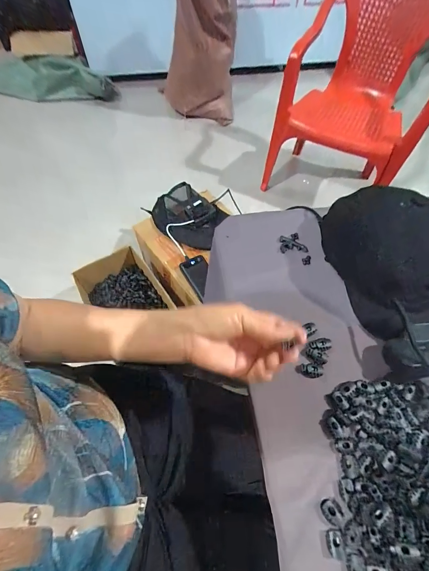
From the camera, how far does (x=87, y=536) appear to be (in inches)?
10.56

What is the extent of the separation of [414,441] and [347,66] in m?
1.350

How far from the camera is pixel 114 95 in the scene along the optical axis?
84.26 inches

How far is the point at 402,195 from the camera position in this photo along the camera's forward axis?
40.5cm

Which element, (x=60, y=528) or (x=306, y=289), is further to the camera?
(x=306, y=289)

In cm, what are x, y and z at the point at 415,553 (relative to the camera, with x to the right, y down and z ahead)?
(18.3, 24.4, 26.6)

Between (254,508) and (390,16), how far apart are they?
148.8cm

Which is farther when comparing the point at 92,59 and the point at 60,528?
the point at 92,59

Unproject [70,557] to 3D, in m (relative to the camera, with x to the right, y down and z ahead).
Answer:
(-0.125, 0.237, 0.255)

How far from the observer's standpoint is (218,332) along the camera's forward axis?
0.280m

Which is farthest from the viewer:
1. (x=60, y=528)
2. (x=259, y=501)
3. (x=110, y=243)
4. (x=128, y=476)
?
(x=110, y=243)

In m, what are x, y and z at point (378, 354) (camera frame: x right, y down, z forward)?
(0.247, 0.104, 0.440)

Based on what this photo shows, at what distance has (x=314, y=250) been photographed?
1.571 ft

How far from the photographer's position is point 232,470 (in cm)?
42.6

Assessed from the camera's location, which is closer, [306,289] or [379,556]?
[379,556]

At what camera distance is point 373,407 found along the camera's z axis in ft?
1.143

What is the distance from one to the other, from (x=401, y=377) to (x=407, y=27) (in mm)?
1301

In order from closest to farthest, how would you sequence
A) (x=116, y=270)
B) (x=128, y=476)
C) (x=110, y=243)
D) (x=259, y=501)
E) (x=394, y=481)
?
(x=394, y=481)
(x=128, y=476)
(x=259, y=501)
(x=116, y=270)
(x=110, y=243)

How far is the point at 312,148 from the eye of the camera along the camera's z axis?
56.52 inches

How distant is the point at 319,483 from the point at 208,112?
6.640ft

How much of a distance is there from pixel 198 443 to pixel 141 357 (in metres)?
0.221

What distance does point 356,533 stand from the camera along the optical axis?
0.944ft

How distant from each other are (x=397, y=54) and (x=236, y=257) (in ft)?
4.007
